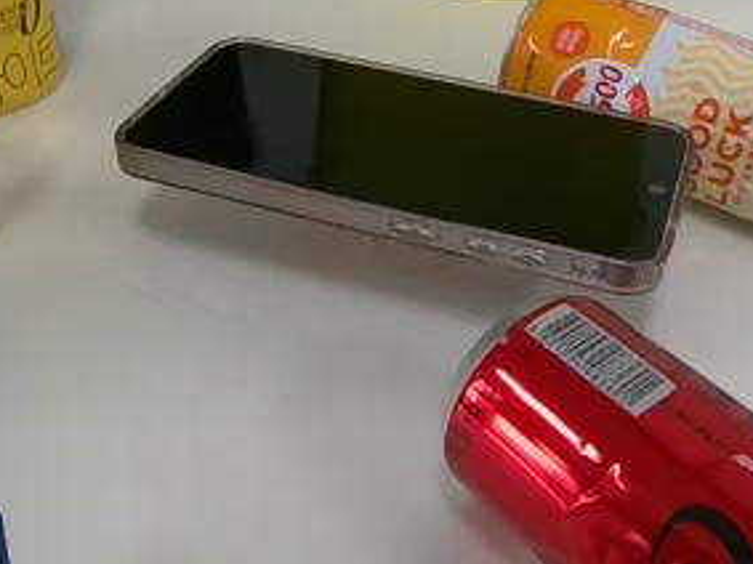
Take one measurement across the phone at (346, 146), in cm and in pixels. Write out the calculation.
Physical span ≈ 16.1 cm
Edge pixels: (145, 105), (677, 214)
Span in the image = √((677 - 145)² + (214 - 105)²) = 543 px
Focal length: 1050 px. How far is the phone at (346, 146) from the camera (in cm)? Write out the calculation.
Distance = focal length × physical span / span in the image = 1050 × 16.1 / 543 = 31.1 cm
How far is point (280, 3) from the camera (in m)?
0.471
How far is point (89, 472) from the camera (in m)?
0.256
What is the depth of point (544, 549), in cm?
21.5
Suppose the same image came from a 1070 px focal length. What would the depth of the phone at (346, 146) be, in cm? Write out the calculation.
Distance = focal length × physical span / span in the image = 1070 × 16.1 / 543 = 31.7 cm
